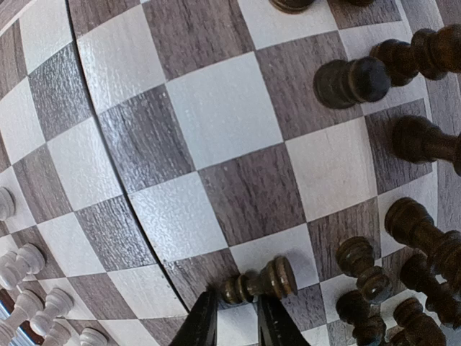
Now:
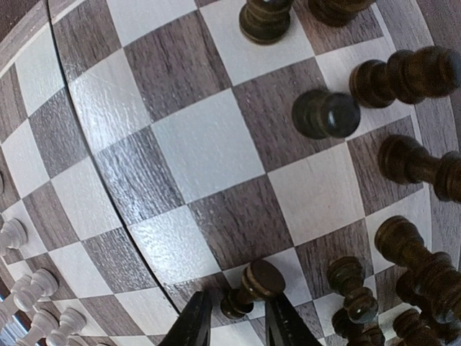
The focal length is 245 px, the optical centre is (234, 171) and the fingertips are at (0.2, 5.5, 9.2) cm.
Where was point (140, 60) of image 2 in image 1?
[159, 17]
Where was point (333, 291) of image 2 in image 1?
[343, 272]
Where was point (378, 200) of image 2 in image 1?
[390, 179]
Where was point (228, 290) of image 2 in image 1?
[234, 270]
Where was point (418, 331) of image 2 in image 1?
[420, 319]
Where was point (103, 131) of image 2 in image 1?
[110, 89]
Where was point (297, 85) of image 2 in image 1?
[320, 55]
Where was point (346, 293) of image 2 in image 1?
[358, 273]
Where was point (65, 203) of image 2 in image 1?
[61, 169]
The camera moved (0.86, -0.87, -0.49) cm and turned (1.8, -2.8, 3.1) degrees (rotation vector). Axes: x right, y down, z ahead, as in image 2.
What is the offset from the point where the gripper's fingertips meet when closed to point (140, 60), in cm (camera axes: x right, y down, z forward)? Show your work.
Match in image 1: (159, 17)
Lens distortion: too large to triangulate
Estimated depth ≈ 7.5 cm
Right of the camera ≈ -3.3 cm
Down from the camera ≈ -3.8 cm
From the fingertips = (right, down, depth) - fingertips = (-3.3, -3.8, 7.5) - (0.2, 5.5, 9.2) = (-3.5, -9.3, -1.7) cm
Would closing now pinch that exact spot? no
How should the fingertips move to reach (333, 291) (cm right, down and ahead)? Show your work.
Match in image 1: (343, 272)
Lens distortion: noticeable, but triangulation still works here
Corrected for the turn = (343, 272) rotated by (-1.8, 2.8, -3.1) degrees = (365, 277)
Parallax in x = 365 - 333 = 32 px
Pixels from centre = 365 - 234 = 131 px
Depth = (focal length * move right - pixels from centre * move ahead) / parallax = (245 * 0.86 - 131 * (-0.49)) / 32 = (210.7 - (-64.19)) / 32 = 274.89 / 32 = 8.6 cm
Right of the camera ≈ 4.1 cm
Down from the camera ≈ 4.9 cm
From the fingertips = (right, down, depth) - fingertips = (4.1, 4.9, 8.6) - (0.2, 5.5, 9.2) = (3.9, -0.6, -0.6) cm
Would closing now pinch that exact spot? maybe
